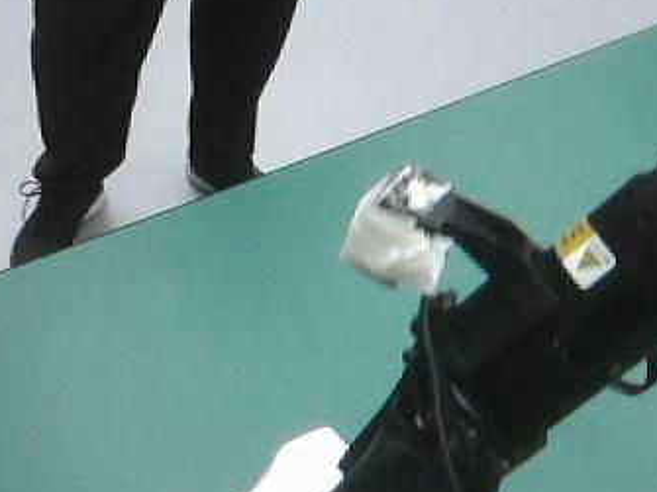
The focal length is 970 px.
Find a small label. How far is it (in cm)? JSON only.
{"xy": [587, 259], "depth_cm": 36.2}
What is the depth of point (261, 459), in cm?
59.8
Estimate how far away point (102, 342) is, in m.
0.65
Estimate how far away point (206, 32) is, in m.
1.43
